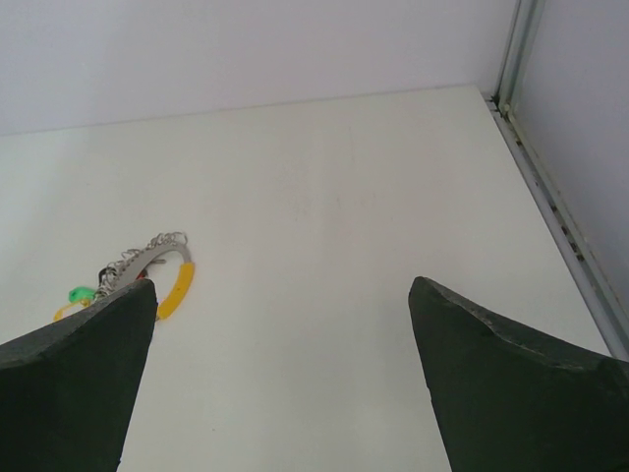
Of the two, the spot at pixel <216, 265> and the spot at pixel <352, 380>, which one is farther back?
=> the spot at pixel <216, 265>
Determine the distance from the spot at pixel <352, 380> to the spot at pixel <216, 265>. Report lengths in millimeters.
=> 217 millimeters
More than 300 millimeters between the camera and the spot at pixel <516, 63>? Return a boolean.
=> true
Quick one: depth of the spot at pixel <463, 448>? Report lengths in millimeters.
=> 107 millimeters
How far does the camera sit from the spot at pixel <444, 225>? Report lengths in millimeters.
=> 533 millimeters
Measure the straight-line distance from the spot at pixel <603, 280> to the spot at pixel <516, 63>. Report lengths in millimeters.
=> 389 millimeters
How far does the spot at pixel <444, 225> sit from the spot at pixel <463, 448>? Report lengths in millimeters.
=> 448 millimeters
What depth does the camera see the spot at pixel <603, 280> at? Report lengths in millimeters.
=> 486 millimeters
